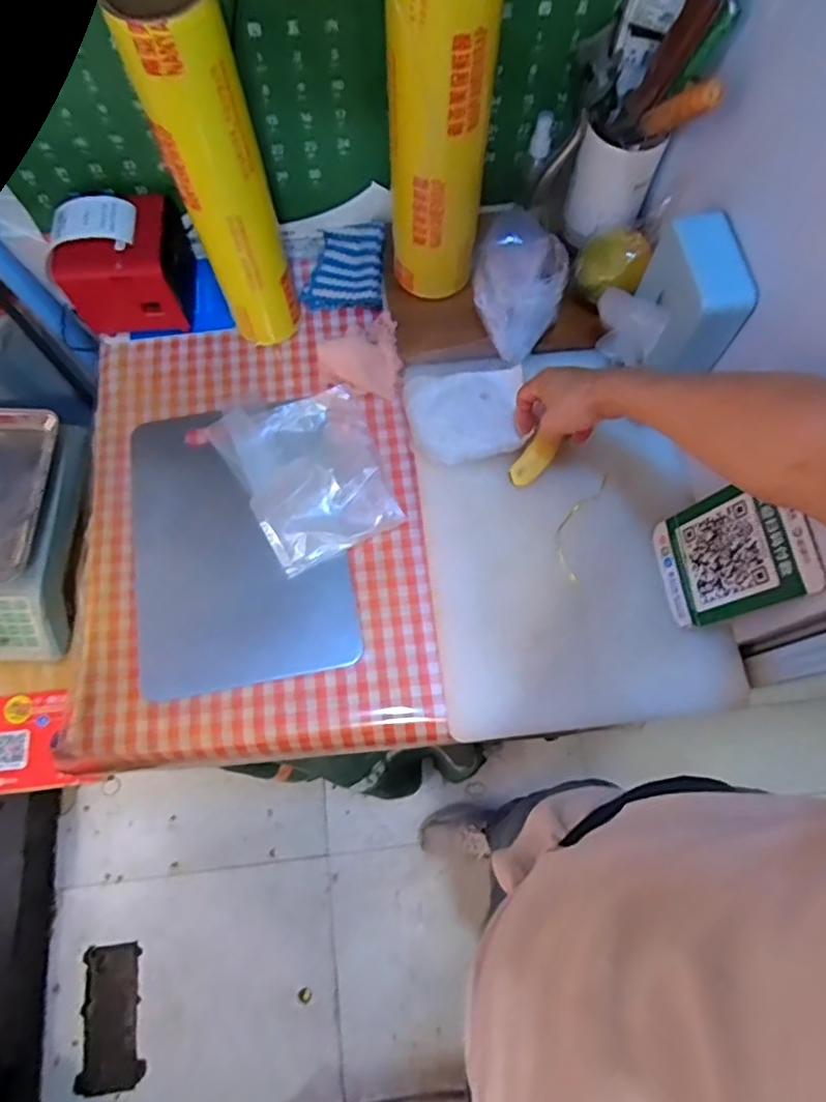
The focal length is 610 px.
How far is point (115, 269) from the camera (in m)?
0.692
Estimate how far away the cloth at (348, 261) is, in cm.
81.5
